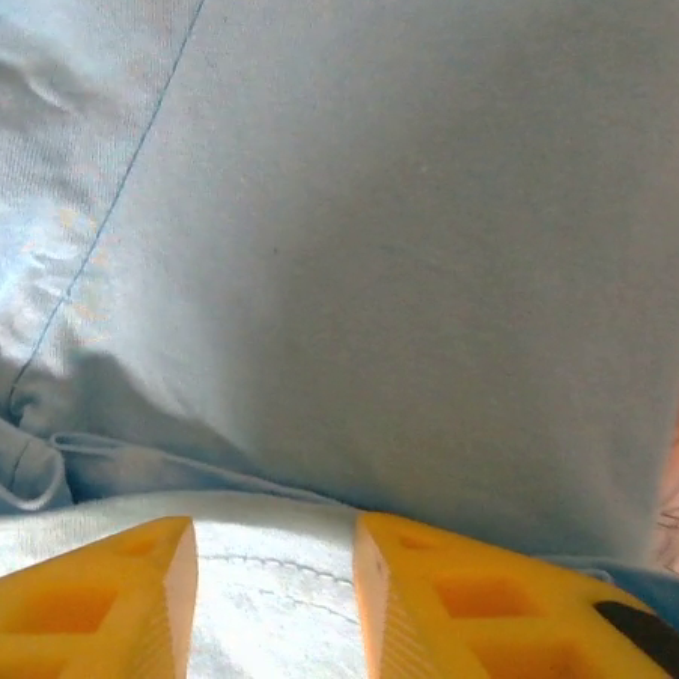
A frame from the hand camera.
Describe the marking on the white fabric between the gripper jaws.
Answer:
The white fabric has curved lines of stitching running across it.
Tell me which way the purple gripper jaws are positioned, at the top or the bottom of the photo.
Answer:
The gripper jaws are at the bottom, but they are yellow-orange rather than purple.
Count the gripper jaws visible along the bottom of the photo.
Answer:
There are two gripper jaws.
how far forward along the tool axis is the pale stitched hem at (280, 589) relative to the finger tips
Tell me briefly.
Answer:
Roughly 0.6cm ahead of the tips.
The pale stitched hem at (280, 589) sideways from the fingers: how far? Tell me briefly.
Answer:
It's 0.1cm right.
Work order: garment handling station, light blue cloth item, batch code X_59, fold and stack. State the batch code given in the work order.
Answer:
X_59
